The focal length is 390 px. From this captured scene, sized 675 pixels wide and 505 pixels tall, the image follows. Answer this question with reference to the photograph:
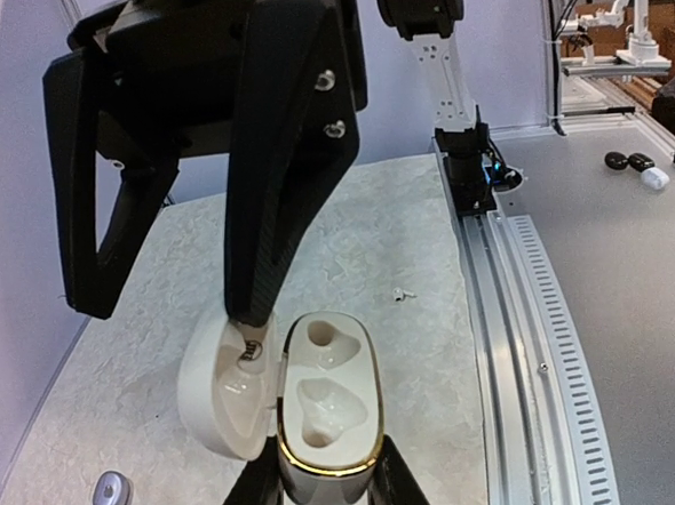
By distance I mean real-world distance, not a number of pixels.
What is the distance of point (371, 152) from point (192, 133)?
31.11 inches

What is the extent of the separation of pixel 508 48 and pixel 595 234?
1.441 feet

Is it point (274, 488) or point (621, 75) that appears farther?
point (621, 75)

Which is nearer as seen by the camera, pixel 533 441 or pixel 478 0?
pixel 533 441

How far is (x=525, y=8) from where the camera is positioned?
622 millimetres

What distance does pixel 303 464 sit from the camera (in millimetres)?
67

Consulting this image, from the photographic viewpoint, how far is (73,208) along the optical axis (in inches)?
3.51

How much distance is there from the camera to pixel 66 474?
0.41 meters

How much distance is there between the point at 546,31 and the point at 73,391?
1.13 meters

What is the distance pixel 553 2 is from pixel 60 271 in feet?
3.73

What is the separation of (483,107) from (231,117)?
2.627ft

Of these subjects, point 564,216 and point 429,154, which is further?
point 429,154

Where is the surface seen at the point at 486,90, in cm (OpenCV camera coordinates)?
(32.7, -35.1, 75.7)

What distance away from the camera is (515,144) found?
749 mm

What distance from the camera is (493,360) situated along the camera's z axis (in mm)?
410

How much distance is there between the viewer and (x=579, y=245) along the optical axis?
498 mm

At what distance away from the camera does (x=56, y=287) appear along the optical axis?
0.64 meters

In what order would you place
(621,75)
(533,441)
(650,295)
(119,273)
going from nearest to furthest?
(119,273) < (533,441) < (650,295) < (621,75)

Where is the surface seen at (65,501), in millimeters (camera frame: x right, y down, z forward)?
(-375, 348, 372)

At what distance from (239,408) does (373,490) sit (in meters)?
0.04

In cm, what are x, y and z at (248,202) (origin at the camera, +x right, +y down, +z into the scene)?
(-1.9, -1.1, 8.2)

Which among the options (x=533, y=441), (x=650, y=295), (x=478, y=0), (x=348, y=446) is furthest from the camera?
(x=478, y=0)

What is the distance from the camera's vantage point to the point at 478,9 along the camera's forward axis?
64.3 centimetres
